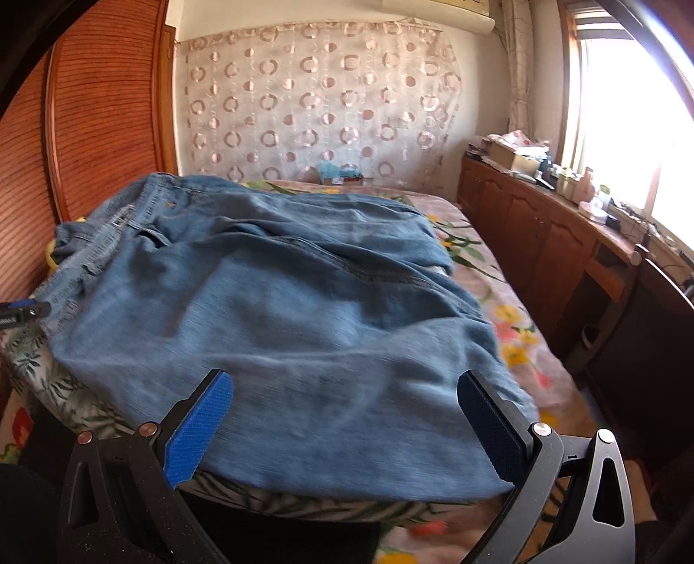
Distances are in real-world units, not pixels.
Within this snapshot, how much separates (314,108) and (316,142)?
27.7 centimetres

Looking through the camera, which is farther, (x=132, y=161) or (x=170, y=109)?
(x=170, y=109)

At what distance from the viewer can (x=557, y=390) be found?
1.442 ft

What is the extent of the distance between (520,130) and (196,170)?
8.294ft

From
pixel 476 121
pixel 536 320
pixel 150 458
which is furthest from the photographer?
pixel 476 121

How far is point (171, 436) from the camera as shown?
6.2 cm

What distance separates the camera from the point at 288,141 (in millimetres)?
1757

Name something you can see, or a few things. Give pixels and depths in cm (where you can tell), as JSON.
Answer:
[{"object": "jeans", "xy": [282, 313]}, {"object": "wooden counter", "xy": [564, 226], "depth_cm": 88.5}, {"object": "patterned curtain", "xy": [325, 108], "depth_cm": 161.2}]

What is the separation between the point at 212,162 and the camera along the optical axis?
1.806 meters

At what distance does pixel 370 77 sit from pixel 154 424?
2.132 metres

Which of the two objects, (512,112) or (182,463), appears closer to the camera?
(182,463)

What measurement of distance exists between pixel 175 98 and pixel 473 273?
96.37 inches

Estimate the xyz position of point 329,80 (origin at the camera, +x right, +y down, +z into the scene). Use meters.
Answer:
(-0.108, -1.535, 1.471)

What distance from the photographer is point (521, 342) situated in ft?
1.838

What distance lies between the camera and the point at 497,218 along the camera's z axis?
144.6cm

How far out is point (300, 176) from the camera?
192.6 centimetres

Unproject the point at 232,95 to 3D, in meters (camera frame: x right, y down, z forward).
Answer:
(-0.852, -1.509, 1.480)

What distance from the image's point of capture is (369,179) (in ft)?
6.315
